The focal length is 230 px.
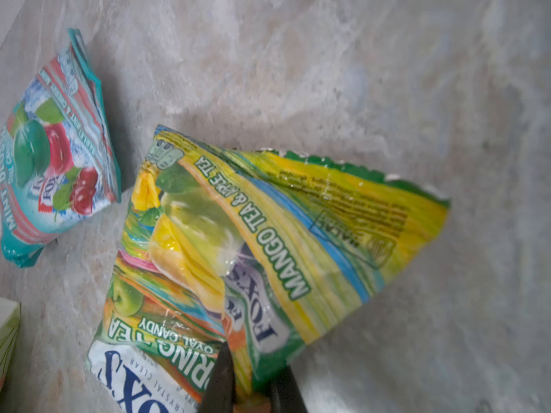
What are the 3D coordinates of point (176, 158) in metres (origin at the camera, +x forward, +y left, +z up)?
(0.115, 0.051, 0.022)

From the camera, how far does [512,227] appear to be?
0.085 m

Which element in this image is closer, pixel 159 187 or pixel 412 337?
pixel 412 337

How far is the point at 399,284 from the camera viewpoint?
9.5 centimetres

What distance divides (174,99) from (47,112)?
4.62 inches

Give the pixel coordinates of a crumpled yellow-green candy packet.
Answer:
(291,228)

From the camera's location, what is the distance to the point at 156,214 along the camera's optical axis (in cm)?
11.7

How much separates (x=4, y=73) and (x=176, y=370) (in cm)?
40.2

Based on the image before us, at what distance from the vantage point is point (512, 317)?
3.26 inches

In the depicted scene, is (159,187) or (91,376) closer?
(159,187)

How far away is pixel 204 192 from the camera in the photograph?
4.36 inches

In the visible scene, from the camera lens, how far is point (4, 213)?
162 millimetres

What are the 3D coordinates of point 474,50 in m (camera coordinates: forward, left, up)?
(0.095, -0.069, 0.051)

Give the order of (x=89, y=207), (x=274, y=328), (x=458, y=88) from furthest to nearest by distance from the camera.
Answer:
(x=89, y=207) → (x=458, y=88) → (x=274, y=328)

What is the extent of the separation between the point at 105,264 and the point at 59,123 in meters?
0.110

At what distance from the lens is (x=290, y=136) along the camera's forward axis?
0.117m

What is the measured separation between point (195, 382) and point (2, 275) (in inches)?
12.48

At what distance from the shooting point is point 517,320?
0.270ft
